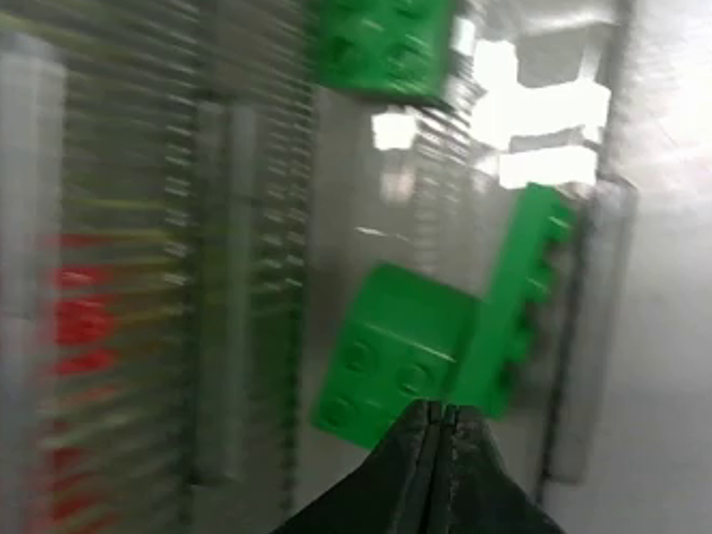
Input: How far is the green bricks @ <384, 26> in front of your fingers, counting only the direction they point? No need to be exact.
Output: about 0.11 m
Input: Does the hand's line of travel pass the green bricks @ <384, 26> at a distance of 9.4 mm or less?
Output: no
